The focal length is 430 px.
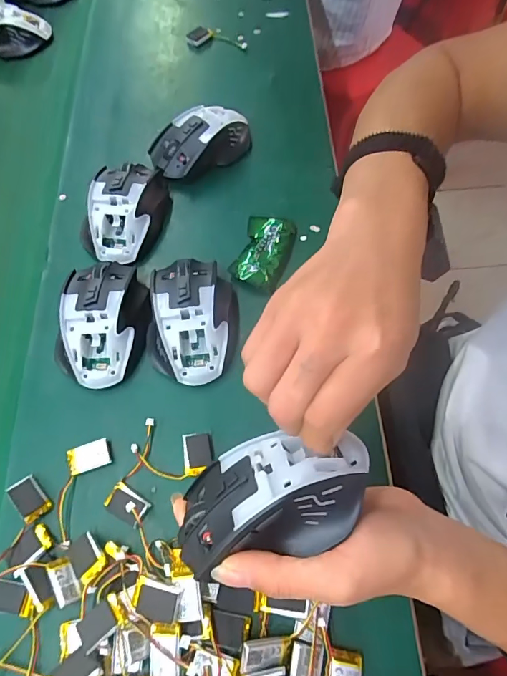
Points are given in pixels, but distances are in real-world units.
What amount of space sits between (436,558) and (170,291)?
269mm

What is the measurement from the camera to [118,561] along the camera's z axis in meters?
0.297

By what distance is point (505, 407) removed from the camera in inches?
14.76

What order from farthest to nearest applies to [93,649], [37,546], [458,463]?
[458,463] > [37,546] > [93,649]

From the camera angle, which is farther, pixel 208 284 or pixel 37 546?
pixel 208 284

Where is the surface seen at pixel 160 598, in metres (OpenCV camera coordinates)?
(-0.059, 0.166, 0.276)

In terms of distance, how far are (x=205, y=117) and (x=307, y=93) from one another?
0.547 ft

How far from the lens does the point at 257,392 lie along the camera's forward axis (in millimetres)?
214

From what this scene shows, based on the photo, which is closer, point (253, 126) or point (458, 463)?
point (458, 463)

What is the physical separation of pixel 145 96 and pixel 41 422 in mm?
396

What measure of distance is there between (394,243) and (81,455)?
0.276 meters

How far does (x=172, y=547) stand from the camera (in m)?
0.312

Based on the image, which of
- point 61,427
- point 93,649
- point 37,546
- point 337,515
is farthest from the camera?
point 61,427

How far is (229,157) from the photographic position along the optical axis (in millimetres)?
472

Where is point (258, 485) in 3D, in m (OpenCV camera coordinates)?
(0.002, 0.077, 0.225)

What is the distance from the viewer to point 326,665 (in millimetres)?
278

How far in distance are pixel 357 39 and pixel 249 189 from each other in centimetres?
66.7

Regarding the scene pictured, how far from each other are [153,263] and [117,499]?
8.55 inches

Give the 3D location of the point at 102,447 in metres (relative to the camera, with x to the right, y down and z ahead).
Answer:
(-0.119, 0.086, 0.341)

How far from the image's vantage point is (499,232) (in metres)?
1.322

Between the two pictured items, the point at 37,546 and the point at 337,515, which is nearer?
the point at 337,515

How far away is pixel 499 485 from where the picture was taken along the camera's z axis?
36.5 centimetres

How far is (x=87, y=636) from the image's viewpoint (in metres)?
0.279
